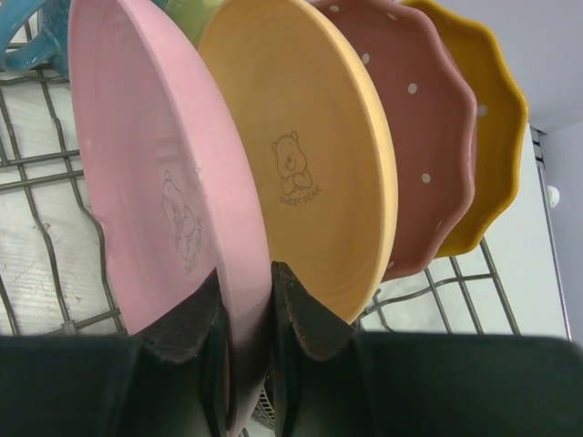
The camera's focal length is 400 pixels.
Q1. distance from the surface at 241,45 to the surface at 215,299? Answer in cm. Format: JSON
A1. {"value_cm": 18.2}

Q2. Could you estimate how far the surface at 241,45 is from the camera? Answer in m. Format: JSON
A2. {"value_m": 0.232}

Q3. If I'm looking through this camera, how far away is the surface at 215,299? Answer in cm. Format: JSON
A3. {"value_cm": 10.0}

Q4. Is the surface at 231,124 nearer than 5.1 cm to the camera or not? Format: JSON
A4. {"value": false}

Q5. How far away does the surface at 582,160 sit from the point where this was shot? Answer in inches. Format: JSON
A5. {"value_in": 26.3}

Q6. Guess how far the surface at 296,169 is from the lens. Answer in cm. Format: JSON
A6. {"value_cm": 24.1}

